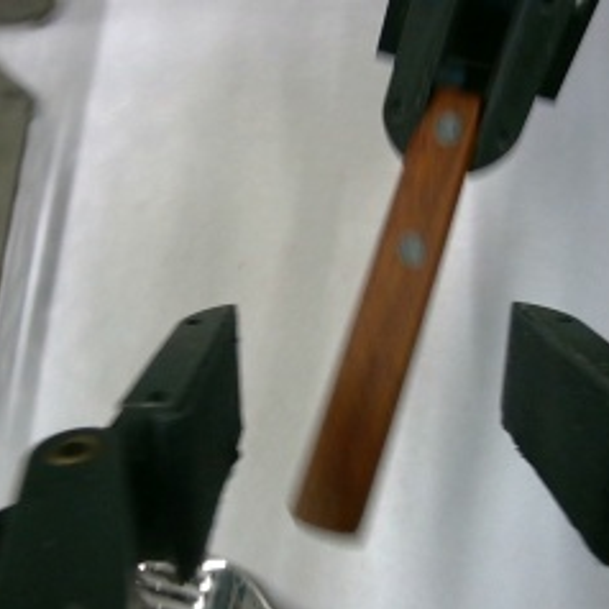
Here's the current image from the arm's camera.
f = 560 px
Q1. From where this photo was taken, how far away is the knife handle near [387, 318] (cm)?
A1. Around 11.3 cm

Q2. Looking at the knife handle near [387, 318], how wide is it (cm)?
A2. Around 1.3 cm

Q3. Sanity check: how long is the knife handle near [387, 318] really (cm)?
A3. Around 9.2 cm

